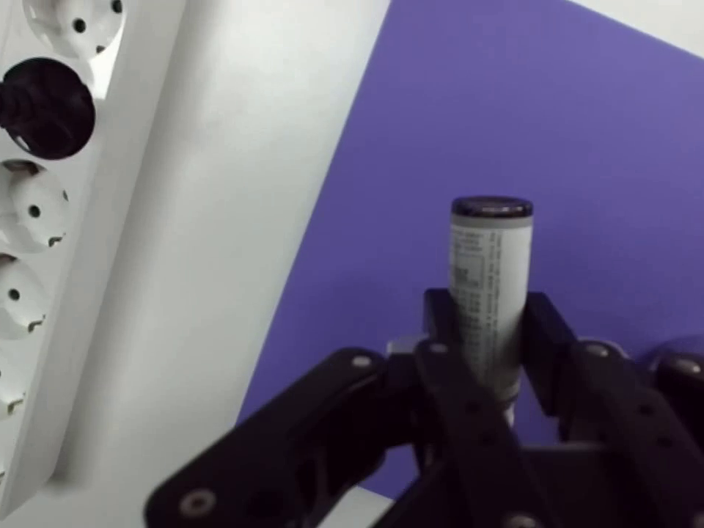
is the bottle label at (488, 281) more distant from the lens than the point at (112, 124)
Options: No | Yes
No
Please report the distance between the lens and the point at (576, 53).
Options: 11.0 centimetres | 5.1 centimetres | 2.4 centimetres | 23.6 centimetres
23.6 centimetres
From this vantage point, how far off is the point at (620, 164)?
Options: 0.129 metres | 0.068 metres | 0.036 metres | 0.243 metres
0.243 metres
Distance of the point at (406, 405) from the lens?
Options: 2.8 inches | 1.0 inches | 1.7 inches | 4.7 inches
4.7 inches
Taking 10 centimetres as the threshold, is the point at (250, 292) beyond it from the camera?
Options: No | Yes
Yes
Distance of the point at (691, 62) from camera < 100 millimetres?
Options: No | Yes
No
